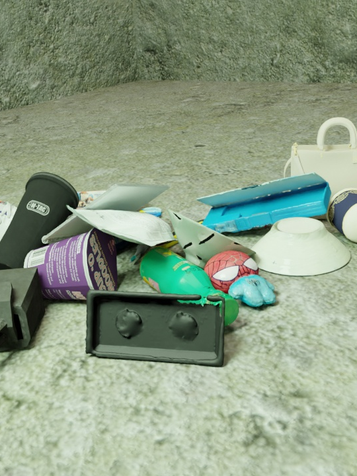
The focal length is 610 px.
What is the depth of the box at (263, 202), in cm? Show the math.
Opposite edges: (203, 220), (330, 195)
True size ~ 24.8 cm
Apparent size = sqrt((330 - 203)**2 + (220 - 195)**2) = 129 px
Depth = focal length * true size / apparent size = 610 * 24.8 / 129 = 117.3 cm
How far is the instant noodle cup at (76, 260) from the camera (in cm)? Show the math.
Opposite edges: (23, 264), (116, 264)
True size ~ 15.4 cm
Apparent size = 116 - 23 = 93 px
Depth = focal length * true size / apparent size = 610 * 15.4 / 93 = 101.0 cm
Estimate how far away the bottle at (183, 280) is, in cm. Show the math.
Opposite edges: (142, 258), (238, 313)
True size ~ 16.9 cm
Apparent size = sqrt((238 - 142)**2 + (313 - 258)**2) = 111 px
Depth = focal length * true size / apparent size = 610 * 16.9 / 111 = 92.9 cm
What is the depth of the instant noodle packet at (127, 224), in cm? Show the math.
Opposite edges: (68, 208), (172, 234)
True size ~ 18.1 cm
Apparent size = sqrt((172 - 68)**2 + (234 - 208)**2) = 107 px
Depth = focal length * true size / apparent size = 610 * 18.1 / 107 = 103.2 cm
